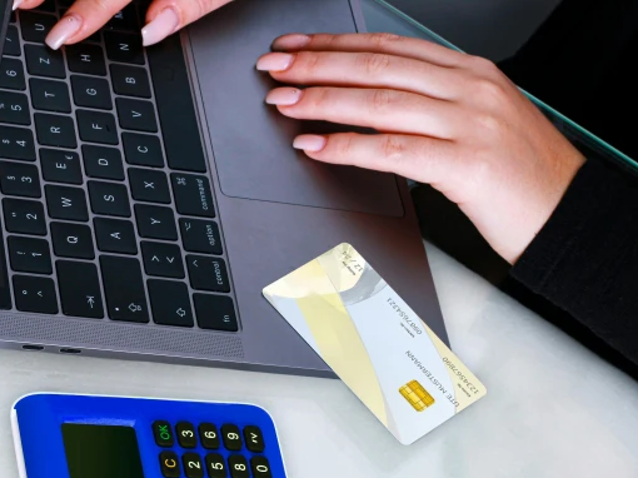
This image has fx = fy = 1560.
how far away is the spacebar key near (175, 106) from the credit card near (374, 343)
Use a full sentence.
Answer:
Between the credit card near (374, 343) and the spacebar key near (175, 106), the distance is 12.4 centimetres.
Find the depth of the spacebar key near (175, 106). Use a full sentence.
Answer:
The camera depth at the spacebar key near (175, 106) is 62.9 centimetres.
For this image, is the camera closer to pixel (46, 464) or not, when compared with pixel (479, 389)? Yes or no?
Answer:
yes
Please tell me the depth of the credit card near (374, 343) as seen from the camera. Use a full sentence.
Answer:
Relative to the camera, the credit card near (374, 343) sits at a depth of 61.0 centimetres.
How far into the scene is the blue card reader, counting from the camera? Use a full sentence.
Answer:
The estimated depth of the blue card reader from the camera is 54.3 centimetres.
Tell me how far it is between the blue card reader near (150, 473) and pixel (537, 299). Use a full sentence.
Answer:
The vector from the blue card reader near (150, 473) to pixel (537, 299) has a length of 21.0 centimetres.
